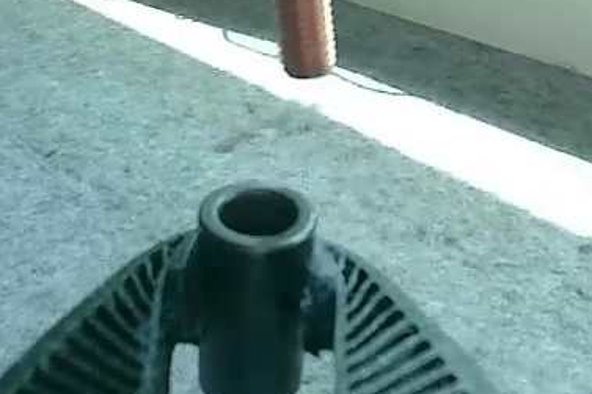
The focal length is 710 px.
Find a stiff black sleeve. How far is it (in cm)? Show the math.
Position in the image: (255, 281)
Endpoints: (186, 289), (306, 304)
Size in pixels = sqrt((306 - 186)^2 + (304 - 289)^2) = 121 px
Physical size: about 1.9 cm
Distance = focal length * physical size / size in pixels = 710 * 1.9 / 121 = 11.1 cm
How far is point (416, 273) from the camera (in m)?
0.311
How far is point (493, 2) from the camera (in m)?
0.507
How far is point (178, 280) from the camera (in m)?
0.113
